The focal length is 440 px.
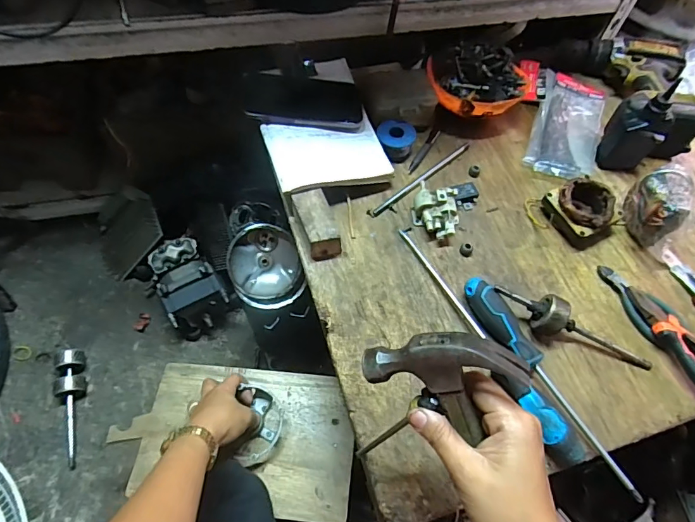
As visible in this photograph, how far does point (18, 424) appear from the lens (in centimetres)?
72.7

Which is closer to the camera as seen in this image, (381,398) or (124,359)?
(381,398)

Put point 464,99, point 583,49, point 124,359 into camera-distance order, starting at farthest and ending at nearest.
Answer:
point 124,359 > point 583,49 > point 464,99

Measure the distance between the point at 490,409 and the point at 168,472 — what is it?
0.914ft

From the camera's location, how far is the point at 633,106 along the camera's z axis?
604 millimetres

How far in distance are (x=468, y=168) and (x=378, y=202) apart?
5.74 inches

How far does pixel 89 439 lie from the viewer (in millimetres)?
722

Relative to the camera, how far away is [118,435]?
1.942ft

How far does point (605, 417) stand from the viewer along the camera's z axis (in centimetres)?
46.4

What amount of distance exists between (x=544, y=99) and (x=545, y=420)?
500mm

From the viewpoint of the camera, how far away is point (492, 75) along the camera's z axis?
0.65 metres

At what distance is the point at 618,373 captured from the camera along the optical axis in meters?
0.49

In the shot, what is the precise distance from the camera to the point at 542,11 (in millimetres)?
731

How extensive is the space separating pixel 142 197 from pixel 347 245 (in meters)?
0.48

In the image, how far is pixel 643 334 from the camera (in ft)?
1.66

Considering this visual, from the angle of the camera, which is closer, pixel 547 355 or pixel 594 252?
pixel 547 355

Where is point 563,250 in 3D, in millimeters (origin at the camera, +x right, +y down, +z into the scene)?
(277, -13, 566)

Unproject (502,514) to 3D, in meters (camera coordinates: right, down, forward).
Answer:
(0.099, 0.161, 0.281)

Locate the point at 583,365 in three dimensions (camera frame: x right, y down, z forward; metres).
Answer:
(0.263, 0.116, 0.492)

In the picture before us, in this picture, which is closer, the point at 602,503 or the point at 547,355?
the point at 547,355

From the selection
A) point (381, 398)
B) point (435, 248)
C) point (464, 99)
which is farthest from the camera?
point (464, 99)

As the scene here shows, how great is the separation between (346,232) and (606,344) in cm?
32.6

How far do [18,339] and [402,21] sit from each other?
0.86 m
